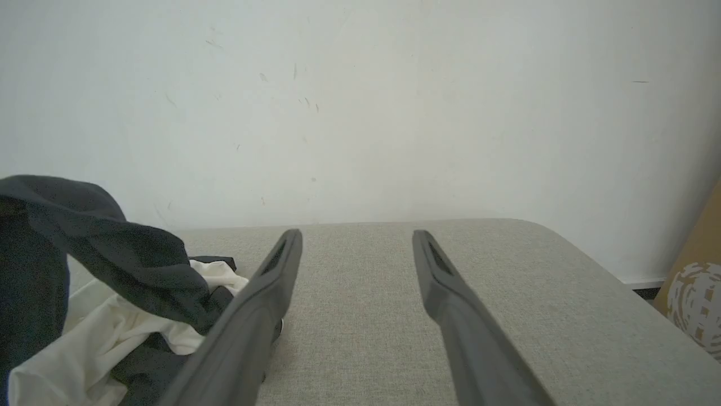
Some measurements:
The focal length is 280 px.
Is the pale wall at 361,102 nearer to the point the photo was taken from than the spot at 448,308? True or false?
false
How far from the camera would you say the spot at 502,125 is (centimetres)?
~54.6cm
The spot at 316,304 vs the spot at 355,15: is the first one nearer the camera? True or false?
true
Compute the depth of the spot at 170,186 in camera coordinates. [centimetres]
~62.7cm
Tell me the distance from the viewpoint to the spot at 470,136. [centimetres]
~55.6cm
